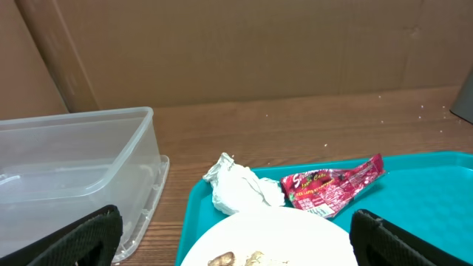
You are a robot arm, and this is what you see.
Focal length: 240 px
gripper nearer the teal tray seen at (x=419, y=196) vs the white plate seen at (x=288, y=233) - the white plate
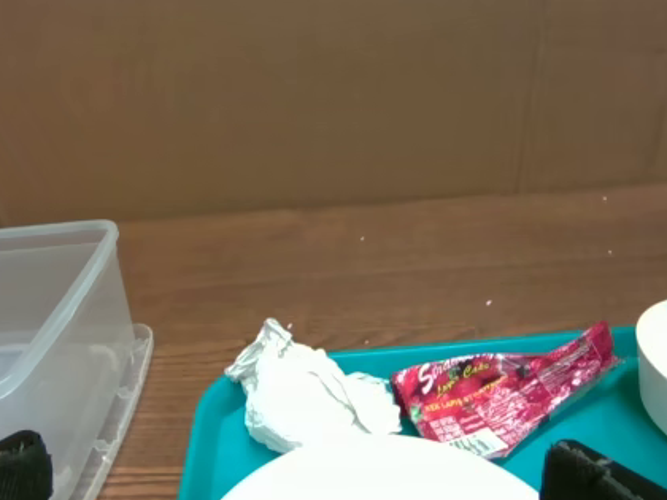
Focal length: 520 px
gripper nearer the white plate seen at (x=397, y=489) vs the teal tray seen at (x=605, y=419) - the white plate
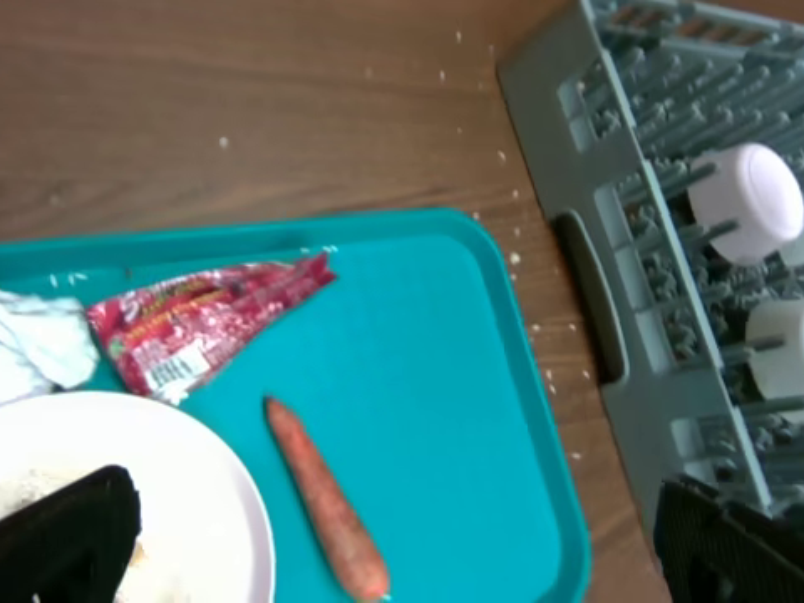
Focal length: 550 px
gripper nearer the teal tray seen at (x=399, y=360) vs the red wrapper - the red wrapper
